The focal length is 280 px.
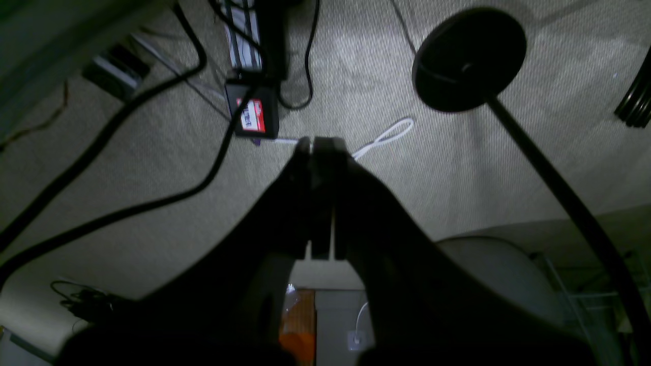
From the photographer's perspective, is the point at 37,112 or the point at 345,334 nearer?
the point at 37,112

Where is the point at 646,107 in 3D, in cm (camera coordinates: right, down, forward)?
(71.6, -17.0, 60.7)

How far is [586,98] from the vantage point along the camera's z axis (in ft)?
2.027

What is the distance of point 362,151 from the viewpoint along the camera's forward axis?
0.722 m

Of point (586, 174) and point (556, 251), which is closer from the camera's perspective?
point (586, 174)

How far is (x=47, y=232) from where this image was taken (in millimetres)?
981

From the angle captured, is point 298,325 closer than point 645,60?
No

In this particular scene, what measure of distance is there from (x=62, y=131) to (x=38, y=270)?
37.44 inches

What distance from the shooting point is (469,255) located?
98.1 centimetres

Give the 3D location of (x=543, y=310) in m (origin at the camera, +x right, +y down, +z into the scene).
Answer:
(0.693, 0.404, 0.878)

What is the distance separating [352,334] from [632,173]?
119.1 cm

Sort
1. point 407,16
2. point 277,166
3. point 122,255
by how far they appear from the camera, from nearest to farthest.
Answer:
point 407,16 < point 277,166 < point 122,255

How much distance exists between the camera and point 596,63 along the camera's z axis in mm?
560

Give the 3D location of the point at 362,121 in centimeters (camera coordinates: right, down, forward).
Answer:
(8.6, -14.6, 65.5)

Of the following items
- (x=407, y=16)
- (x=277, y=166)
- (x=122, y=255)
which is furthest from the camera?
(x=122, y=255)

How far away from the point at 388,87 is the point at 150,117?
1.775ft

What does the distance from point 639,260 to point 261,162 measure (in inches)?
66.07

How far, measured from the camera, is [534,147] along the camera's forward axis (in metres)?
0.376

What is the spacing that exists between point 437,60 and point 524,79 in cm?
20.9

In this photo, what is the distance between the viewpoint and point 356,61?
0.550m

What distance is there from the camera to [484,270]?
94.6 centimetres

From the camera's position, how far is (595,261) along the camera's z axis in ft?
3.951
